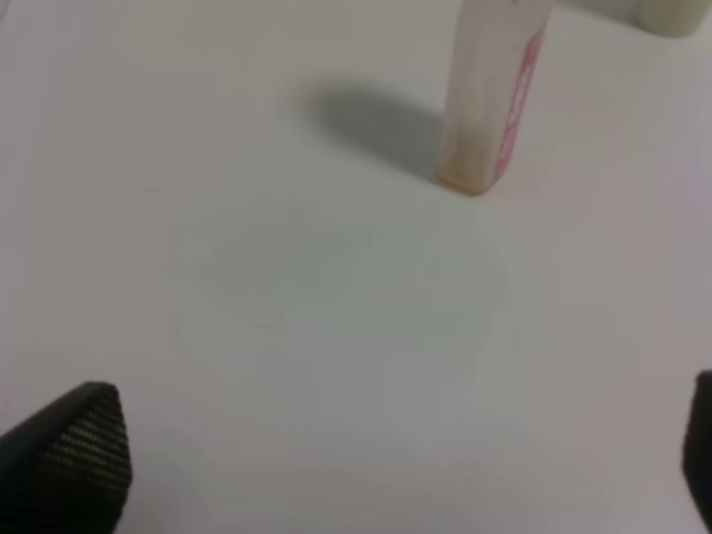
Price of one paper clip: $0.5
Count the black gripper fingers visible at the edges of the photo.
two
Between the bottle @ (490, 100) and the spot at (590, 332), what's the distance?
120 millimetres
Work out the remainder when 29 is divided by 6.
The remainder is 5, since 6 times 4 is 24.
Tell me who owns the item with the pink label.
I can't tell who owns it from the photo.
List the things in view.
A pale, translucent bottle-like container with a pink label, part of a pale yellowish-green round object, and black gripper fingers are in view over a whitish surface.
The spot at (473, 265) closer than 200 millimetres to the lens? Reply YES or NO.
NO
I'd like the distance from the camera to the bottle @ (490, 100).
327 millimetres
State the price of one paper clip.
$0.5
For this image, determine the depth of the spot at (575, 472).
280 millimetres
